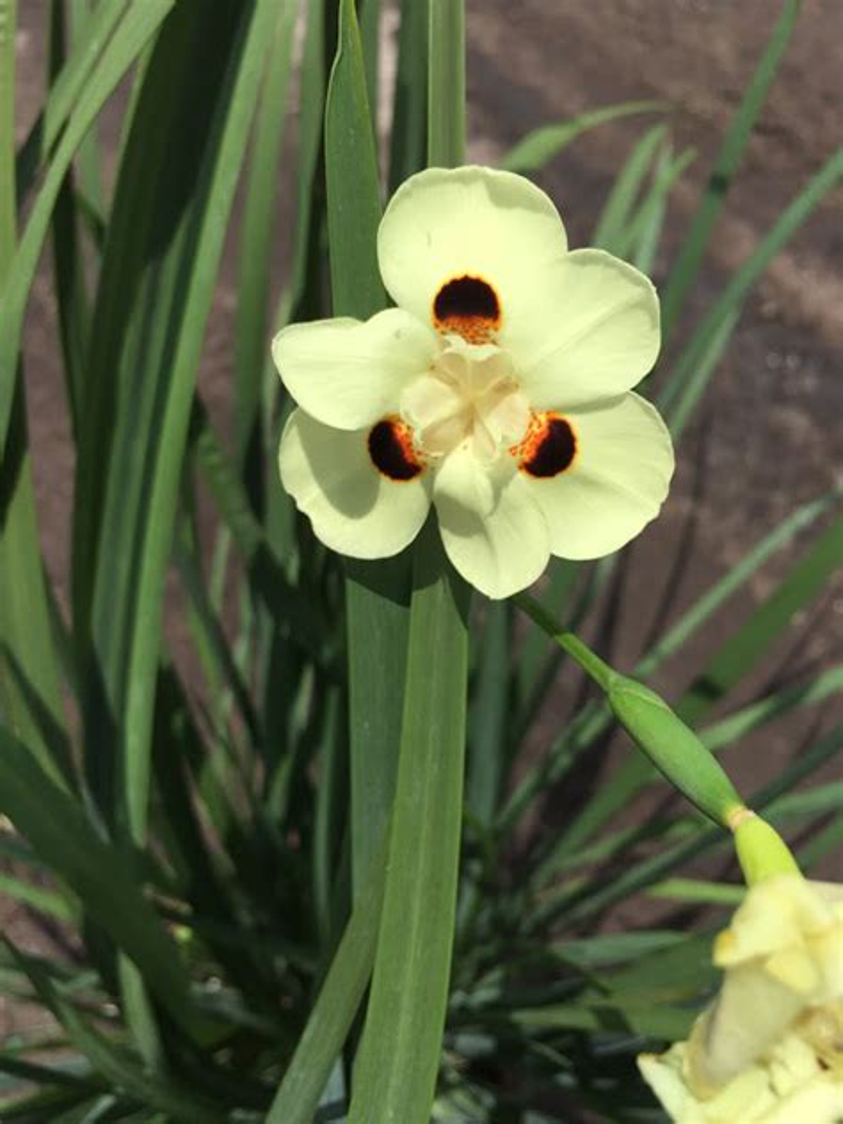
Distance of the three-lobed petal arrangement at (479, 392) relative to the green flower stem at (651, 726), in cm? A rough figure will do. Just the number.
5
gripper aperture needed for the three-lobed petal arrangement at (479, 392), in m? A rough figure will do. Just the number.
0.06
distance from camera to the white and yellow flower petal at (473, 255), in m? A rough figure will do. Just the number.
0.26
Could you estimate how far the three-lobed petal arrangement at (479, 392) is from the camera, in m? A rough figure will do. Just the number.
0.26
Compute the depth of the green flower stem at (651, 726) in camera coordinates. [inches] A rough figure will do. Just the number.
10
